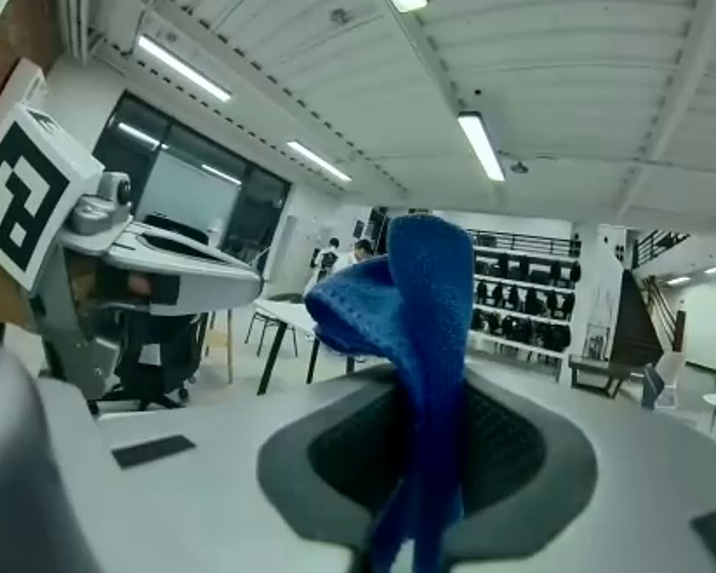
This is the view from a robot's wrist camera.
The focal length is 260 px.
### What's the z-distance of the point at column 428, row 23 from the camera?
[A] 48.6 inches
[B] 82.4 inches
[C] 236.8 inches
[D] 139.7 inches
A

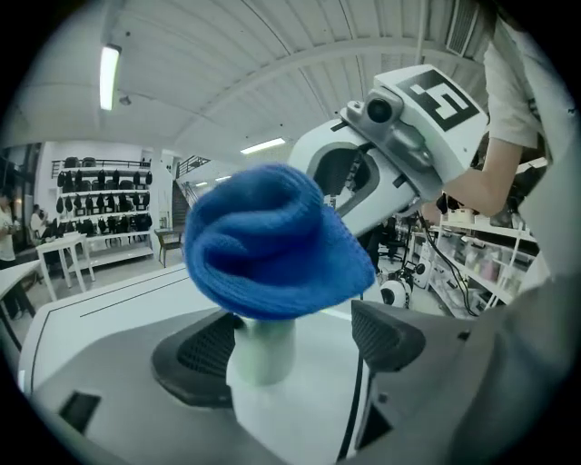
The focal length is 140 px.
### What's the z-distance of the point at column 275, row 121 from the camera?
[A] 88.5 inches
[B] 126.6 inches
A

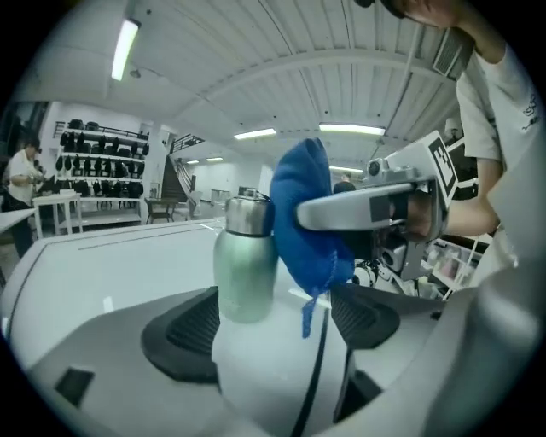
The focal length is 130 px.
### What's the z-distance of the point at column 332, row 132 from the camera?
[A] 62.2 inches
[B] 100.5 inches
B

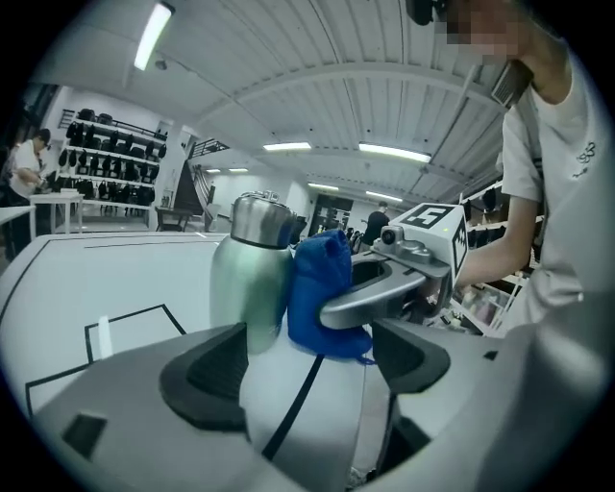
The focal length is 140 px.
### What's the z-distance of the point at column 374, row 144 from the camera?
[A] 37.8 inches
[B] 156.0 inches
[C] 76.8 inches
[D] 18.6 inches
C

